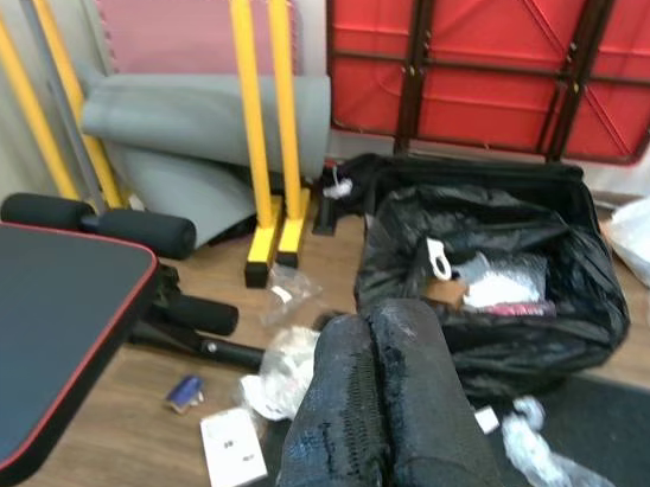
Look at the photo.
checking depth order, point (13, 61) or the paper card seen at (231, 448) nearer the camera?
The closer one is the paper card seen at (231, 448).
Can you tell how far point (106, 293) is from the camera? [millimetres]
Roughly 556 mm from the viewpoint.
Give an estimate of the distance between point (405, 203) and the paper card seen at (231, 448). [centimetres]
Best guess: 61.9 cm.
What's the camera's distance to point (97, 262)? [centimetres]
About 59.6 cm.
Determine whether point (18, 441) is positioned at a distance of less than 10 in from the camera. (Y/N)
N.
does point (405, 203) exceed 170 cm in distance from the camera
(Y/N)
N.
